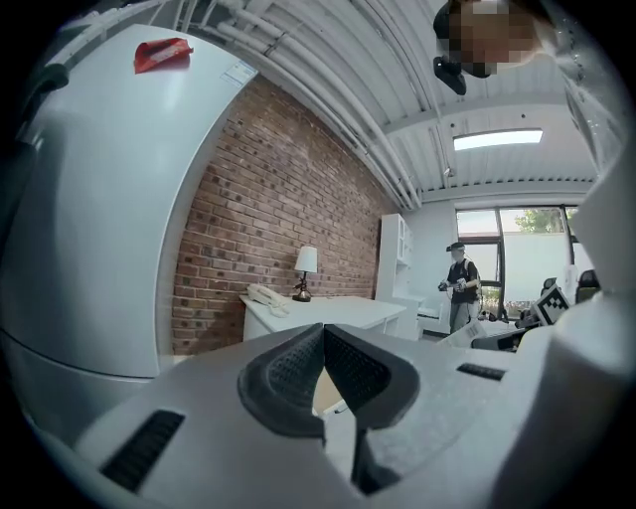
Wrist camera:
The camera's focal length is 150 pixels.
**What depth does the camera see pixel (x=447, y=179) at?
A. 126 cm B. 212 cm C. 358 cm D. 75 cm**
B.

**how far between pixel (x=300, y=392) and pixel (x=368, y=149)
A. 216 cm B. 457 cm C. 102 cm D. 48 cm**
A.

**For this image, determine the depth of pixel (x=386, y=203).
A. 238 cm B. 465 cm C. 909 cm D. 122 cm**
A.

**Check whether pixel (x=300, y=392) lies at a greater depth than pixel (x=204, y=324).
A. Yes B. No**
B.

